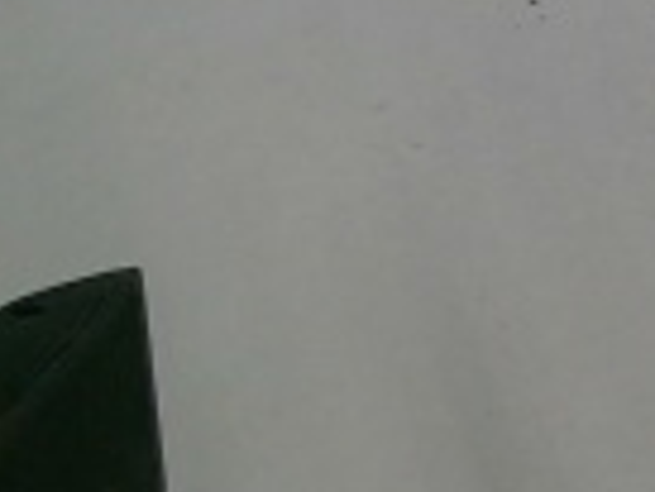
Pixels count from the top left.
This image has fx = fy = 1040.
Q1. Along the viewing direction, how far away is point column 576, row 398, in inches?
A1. 9.5 inches

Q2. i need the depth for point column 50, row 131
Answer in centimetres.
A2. 28.1 centimetres

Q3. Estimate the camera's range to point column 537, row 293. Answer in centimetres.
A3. 25.0 centimetres

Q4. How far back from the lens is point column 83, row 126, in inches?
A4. 11.0 inches

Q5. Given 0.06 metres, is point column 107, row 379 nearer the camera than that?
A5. no

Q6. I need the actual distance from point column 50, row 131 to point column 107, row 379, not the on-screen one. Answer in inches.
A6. 8.0 inches

